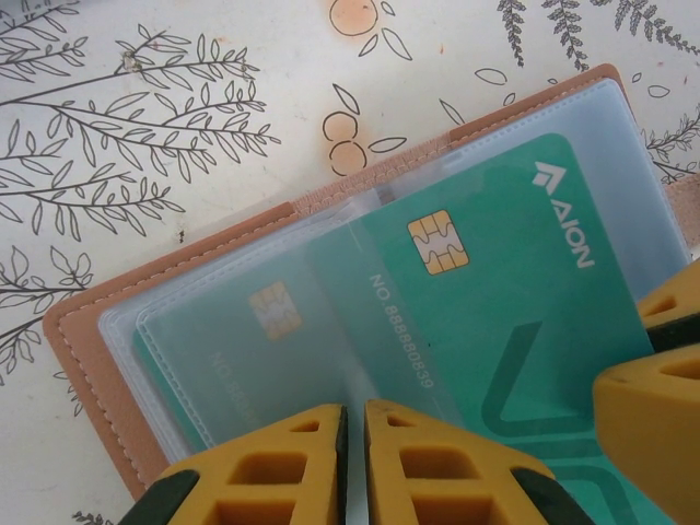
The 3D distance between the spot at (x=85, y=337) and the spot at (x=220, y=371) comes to thirty-two millimetres.
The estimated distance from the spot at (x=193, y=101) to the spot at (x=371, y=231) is fifty-four millimetres.
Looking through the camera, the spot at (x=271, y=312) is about eighty-seven millimetres away.
